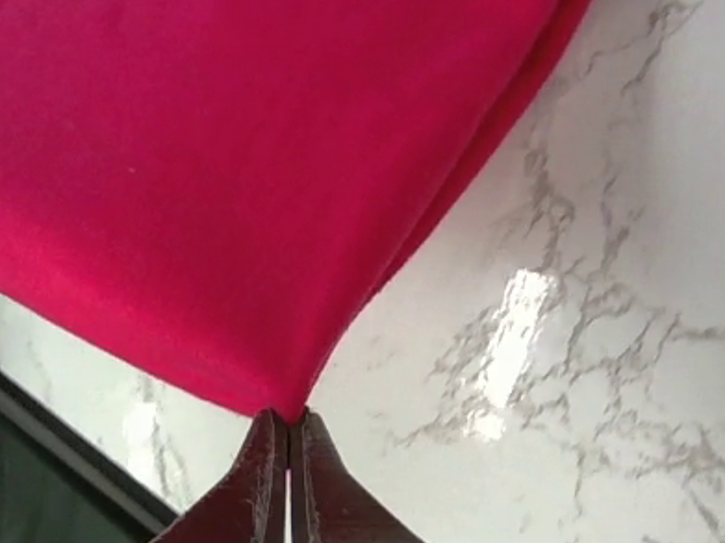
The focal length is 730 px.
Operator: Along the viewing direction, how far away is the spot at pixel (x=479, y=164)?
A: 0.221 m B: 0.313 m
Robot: A
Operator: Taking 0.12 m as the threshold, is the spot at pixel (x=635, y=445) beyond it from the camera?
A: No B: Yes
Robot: B
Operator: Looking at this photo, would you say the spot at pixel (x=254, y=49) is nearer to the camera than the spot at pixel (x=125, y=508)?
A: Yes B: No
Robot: A
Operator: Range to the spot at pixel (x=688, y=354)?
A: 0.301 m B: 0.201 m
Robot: B
